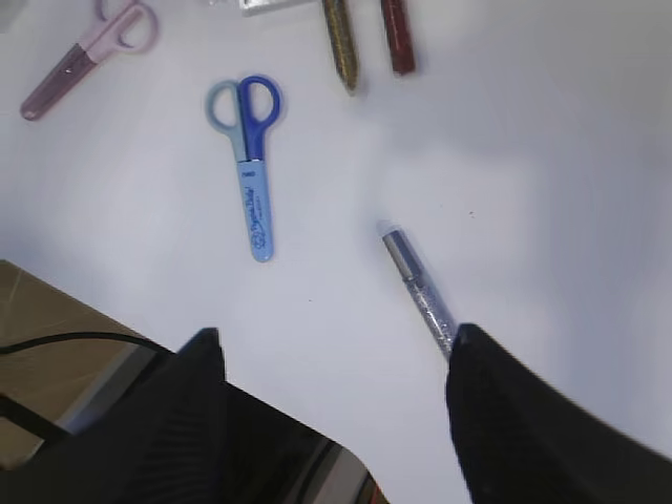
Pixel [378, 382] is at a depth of 14in.
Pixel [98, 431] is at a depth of 3in.
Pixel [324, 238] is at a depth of 14in.
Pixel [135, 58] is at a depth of 14in.
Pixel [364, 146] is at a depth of 13in.
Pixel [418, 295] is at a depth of 13in.
